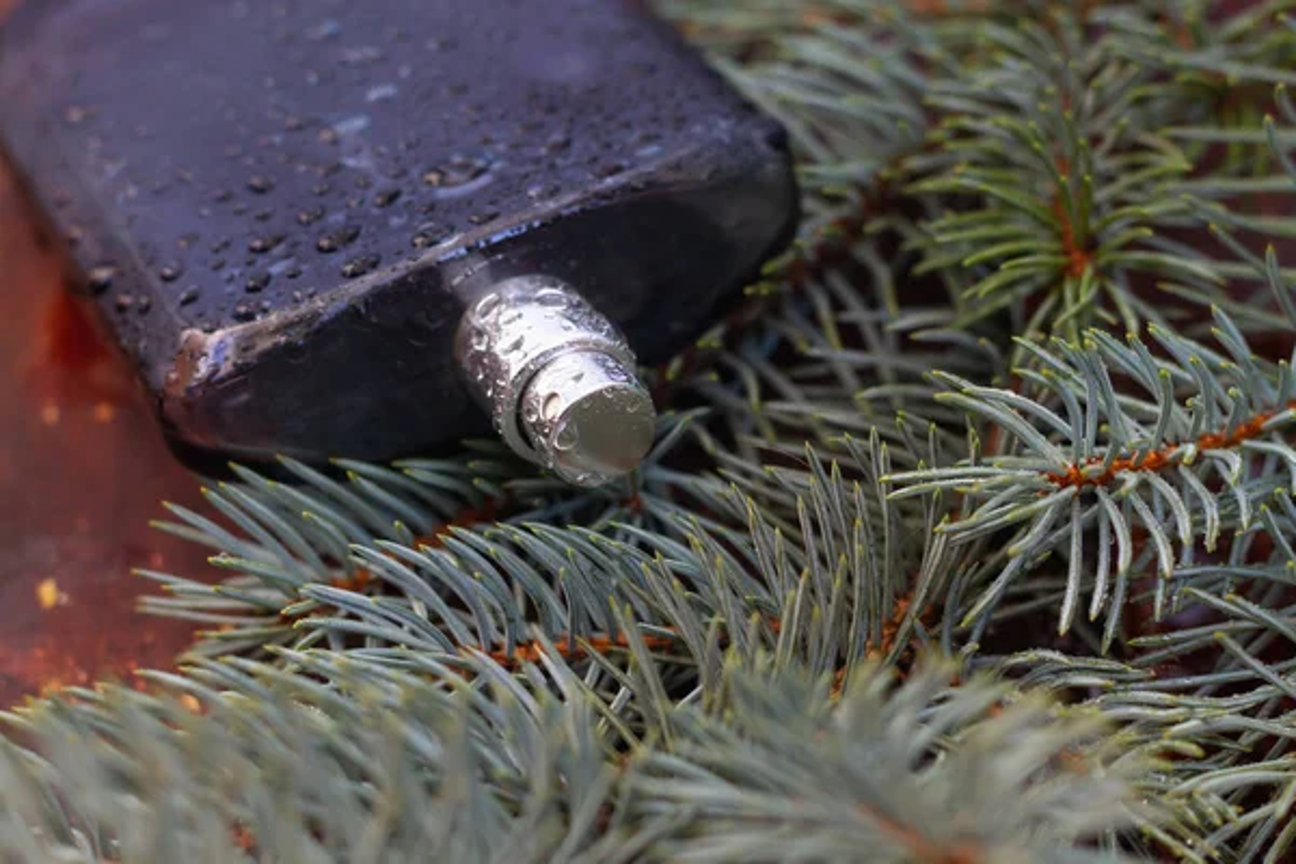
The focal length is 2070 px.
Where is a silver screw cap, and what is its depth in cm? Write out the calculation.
Pixel: (556, 381)
Opposite edges: (484, 294), (631, 469)
Size in the image = sqrt((631 - 484)^2 + (469 - 294)^2) = 229 px
Real size: about 2.4 cm
Distance from the camera = focal length * real size / size in the image = 2070 * 2.4 / 229 = 21.7 cm
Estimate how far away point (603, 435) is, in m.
0.215
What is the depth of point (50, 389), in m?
0.250
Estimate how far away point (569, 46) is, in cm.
25.1
